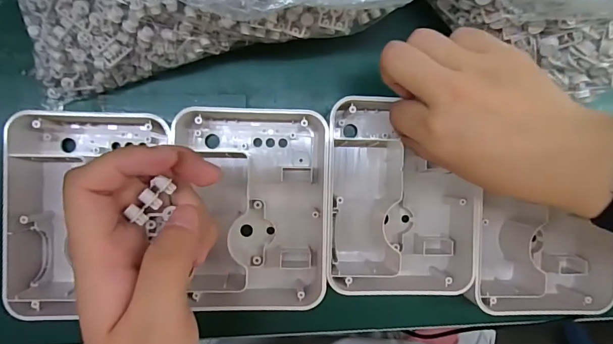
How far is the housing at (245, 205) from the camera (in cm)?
27.4
